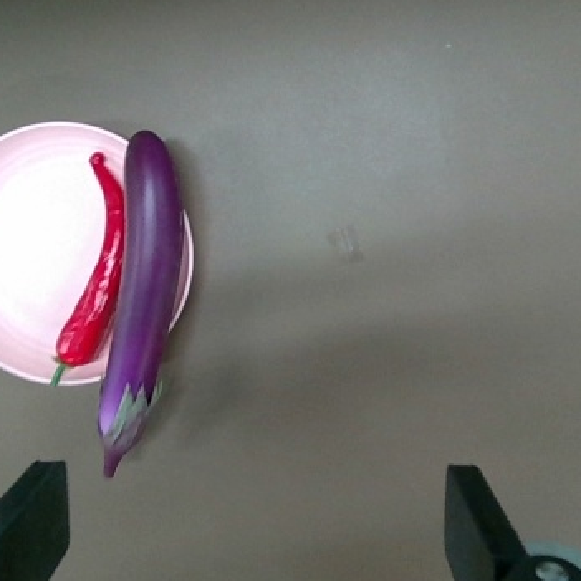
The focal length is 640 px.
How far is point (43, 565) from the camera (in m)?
0.136
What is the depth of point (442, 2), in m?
0.485
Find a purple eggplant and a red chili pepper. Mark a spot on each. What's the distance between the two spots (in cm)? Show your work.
Purple eggplant: at (153, 206), depth ≈ 43.6 cm
Red chili pepper: at (86, 330), depth ≈ 47.1 cm
Gap across the image ≈ 10.6 cm
Depth gap = 47.1 − 43.6 = 3.5 cm
Distance = √(gap across the image² + depth gap²) = √(10.6² + 3.5²) = 11.2 cm
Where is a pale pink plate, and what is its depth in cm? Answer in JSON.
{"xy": [17, 242], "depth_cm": 49.7}
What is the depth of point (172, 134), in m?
0.496
